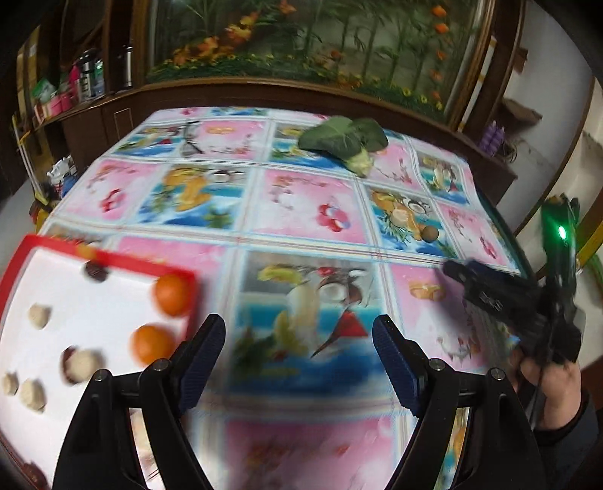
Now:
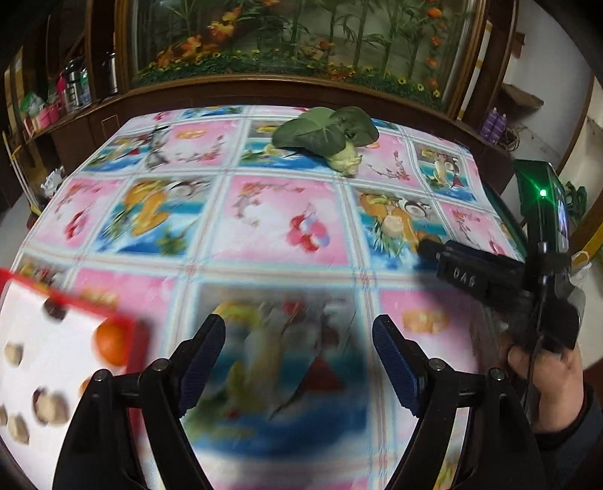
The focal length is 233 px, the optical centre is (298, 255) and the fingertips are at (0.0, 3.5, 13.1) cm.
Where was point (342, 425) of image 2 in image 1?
[368, 366]
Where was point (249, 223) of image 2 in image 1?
[285, 207]
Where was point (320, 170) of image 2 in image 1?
[338, 170]
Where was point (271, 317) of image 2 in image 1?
[309, 278]
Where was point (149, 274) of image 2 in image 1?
[198, 242]
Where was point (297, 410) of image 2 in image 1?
[332, 352]
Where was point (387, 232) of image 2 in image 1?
[394, 222]
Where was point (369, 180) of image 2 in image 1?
[378, 181]
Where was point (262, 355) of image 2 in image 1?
[302, 307]
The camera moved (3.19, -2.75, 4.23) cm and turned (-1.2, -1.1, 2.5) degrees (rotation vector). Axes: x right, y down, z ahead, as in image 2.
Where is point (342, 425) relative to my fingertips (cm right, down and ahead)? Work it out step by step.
Same point in image 1: (368, 366)
Lens distortion: too large to triangulate
Estimated depth ~ 11.5 cm
Right of the camera ~ 2.7 cm
Down from the camera ~ 10.6 cm
From the fingertips = (right, down, depth) - fingertips = (2.7, 10.6, 11.5) - (0.0, 3.5, 13.1) = (2.7, 7.1, -1.6) cm
Would the fingertips close on that exact spot? no
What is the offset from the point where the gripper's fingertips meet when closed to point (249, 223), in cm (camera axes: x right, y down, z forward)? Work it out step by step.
Same point in image 1: (285, 207)
Lens distortion: small
With the camera's turn undone = (285, 207) rotated by (1.2, 1.1, -2.5) degrees = (287, 202)
Shift in x = 287 - 249 = 38 px
Pixels from centre = 287 - 298 = -11 px
Depth = (focal length * move right - pixels from centre * move ahead) / shift = (233 * 3.19 - (-11) * 4.23) / 38 = (743.27 - (-46.53)) / 38 = 789.8 / 38 = 20.8 cm
Right of the camera = (x - centre x) * depth / focal length = (249 - 298) * 20.8 / 233 = -4.4 cm
Down from the camera = (y - centre y) * depth / focal length = (223 - 255) * 20.8 / 233 = -2.9 cm
From the fingertips = (right, down, depth) - fingertips = (-4.4, -2.9, 20.8) - (0.0, 3.5, 13.1) = (-4.4, -6.4, 7.7) cm
Would the fingertips close on that exact spot? no
